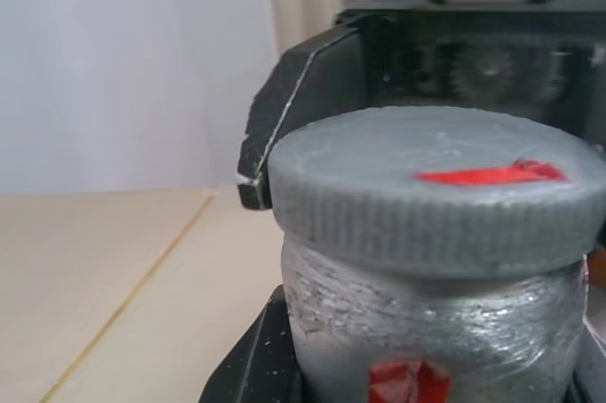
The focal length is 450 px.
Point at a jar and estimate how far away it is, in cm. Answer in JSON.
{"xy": [438, 384], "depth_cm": 5.6}
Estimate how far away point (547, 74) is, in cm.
9.7
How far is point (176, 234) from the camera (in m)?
0.500
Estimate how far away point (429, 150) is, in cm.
6.2
